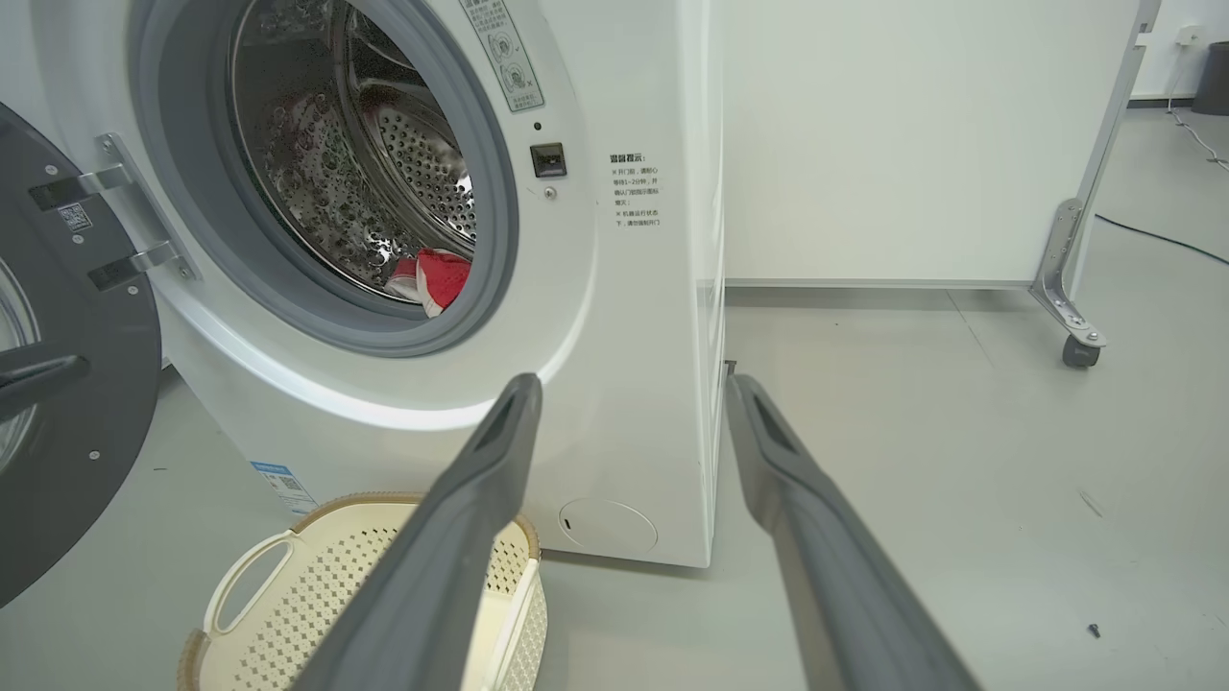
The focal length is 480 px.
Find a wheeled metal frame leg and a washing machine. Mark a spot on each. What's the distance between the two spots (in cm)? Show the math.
Wheeled metal frame leg: pixel (1086, 342), depth ≈ 69.1 cm
Washing machine: pixel (304, 140), depth ≈ 56.8 cm
Difference in the image plane ≈ 112.0 cm
Depth difference = 69.1 − 56.8 = 12.3 cm
Total distance = √(difference in the image plane² + depth difference²) = √(112.0² + 12.3²) = 112.7 cm
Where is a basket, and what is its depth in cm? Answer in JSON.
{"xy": [250, 655], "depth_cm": 40.4}
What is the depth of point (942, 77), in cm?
64.9
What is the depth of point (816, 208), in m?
0.806
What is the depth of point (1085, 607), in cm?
44.2
